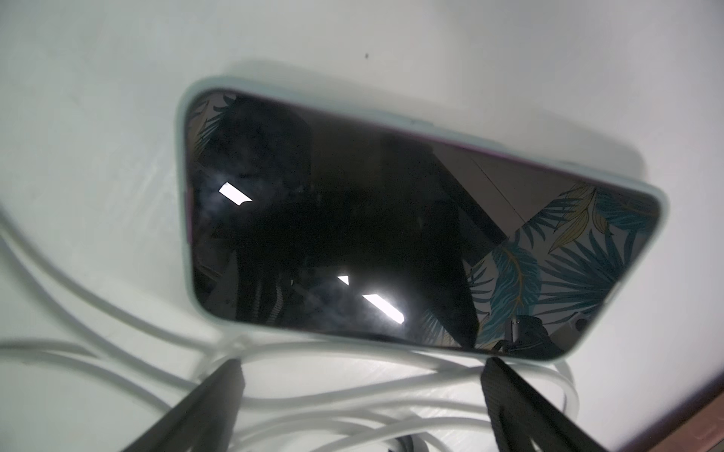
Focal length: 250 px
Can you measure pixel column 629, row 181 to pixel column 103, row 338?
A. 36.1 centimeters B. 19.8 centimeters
B

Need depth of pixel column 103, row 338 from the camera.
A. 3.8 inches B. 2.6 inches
A

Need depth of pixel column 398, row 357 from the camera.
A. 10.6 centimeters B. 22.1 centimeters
A

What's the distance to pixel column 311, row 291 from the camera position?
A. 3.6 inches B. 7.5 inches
A

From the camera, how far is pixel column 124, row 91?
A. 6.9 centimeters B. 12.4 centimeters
A

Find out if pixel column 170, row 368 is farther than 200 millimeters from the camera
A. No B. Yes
A

